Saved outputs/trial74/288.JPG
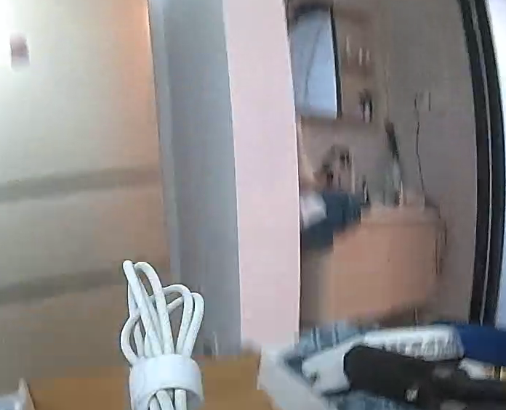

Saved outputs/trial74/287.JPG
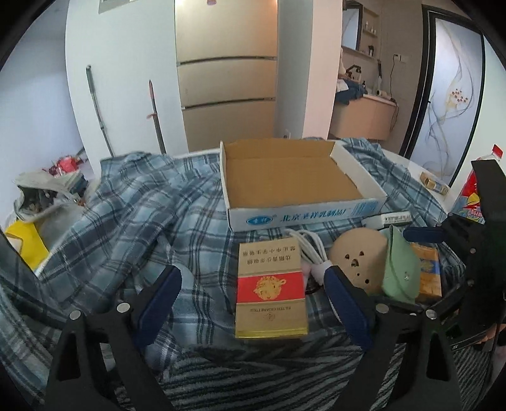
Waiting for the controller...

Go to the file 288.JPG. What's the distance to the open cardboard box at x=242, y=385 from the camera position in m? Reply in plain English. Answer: Somewhere near 0.43 metres.
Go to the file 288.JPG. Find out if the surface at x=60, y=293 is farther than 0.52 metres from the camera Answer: yes
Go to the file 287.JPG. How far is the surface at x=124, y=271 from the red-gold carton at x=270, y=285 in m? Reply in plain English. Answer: They're about 0.15 metres apart.
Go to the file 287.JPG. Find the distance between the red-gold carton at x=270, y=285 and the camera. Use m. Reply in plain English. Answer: Somewhere near 0.15 metres.
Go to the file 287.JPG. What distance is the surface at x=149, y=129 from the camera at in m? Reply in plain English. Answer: The surface at x=149, y=129 sits about 1.28 metres away.
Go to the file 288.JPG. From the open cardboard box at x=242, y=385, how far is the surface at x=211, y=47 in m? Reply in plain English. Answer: Just about 1.22 metres.
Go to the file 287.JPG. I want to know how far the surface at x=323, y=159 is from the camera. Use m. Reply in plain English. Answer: It's 0.39 metres away.
